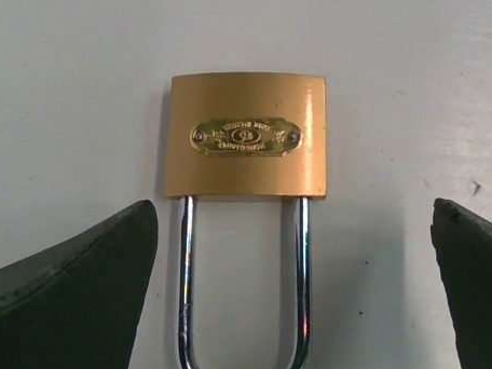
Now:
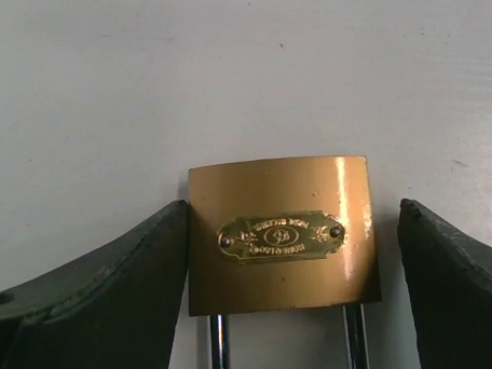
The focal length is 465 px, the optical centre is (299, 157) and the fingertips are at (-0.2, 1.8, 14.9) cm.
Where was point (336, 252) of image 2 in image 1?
[291, 152]
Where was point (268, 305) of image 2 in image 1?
[229, 190]
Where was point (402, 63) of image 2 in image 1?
[363, 4]
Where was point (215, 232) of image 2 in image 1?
[189, 130]
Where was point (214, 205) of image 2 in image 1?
[191, 107]
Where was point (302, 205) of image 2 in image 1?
[266, 112]
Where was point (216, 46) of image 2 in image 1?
out of view
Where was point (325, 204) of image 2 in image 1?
[286, 113]
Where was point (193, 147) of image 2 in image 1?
[174, 61]
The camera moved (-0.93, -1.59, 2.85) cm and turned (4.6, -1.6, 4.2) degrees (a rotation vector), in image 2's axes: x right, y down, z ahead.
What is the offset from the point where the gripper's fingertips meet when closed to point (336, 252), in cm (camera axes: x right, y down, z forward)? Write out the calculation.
Same point in image 1: (291, 152)
Lens distortion: small
With the camera's turn undone = (291, 152) rotated by (-4.6, 1.6, -4.2) degrees = (305, 189)
Disparity in y = 189 - 252 = -63 px
Pixels from centre = 189 - 157 = 32 px
Depth = (focal length * move down - pixels from centre * move ahead) / disparity = (465 * (-1.59) - 32 * 2.85) / (-63) = (-739.35 - 91.2) / (-63) = -830.55 / (-63) = 13.2 cm
Right of the camera = (x - centre x) * depth / focal length = (336 - 299) * 13.2 / 465 = 1.1 cm
Down from the camera = (y - centre y) * depth / focal length = (252 - 157) * 13.2 / 465 = 2.7 cm
Offset = (right, down, depth) - fingertips = (1.1, 2.7, 13.2) - (-0.2, 1.8, 14.9) = (1.3, 0.9, -1.7) cm
Is that point where the fingertips would close? yes
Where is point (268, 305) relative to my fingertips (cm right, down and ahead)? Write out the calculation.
Same point in image 1: (229, 190)
Lens distortion: small
With the camera's turn undone = (229, 190) rotated by (-4.6, 1.6, -4.2) degrees = (246, 232)
Disparity in y = 232 - 305 = -73 px
Pixels from centre = 232 - 157 = 75 px
Depth = (focal length * move down - pixels from centre * move ahead) / disparity = (465 * (-1.59) - 75 * 2.85) / (-73) = (-739.35 - 213.75) / (-73) = -953.1 / (-73) = 13.1 cm
Right of the camera = (x - centre x) * depth / focal length = (268 - 299) * 13.1 / 465 = -0.9 cm
Down from the camera = (y - centre y) * depth / focal length = (305 - 157) * 13.1 / 465 = 4.2 cm
Offset = (right, down, depth) - fingertips = (-0.9, 4.2, 13.1) - (-0.2, 1.8, 14.9) = (-0.7, 2.4, -1.8) cm
Is that point where the fingertips would close? maybe
